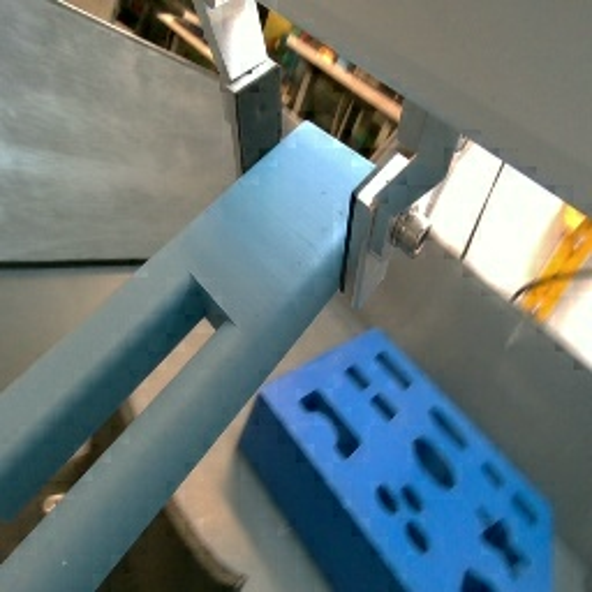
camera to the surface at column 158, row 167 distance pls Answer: 17.0 in
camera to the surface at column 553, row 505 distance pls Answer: 16.9 in
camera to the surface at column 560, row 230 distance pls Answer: 19.9 in
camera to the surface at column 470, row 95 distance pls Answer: 4.0 in
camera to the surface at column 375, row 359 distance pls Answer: 15.8 in
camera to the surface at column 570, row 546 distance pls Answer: 16.5 in
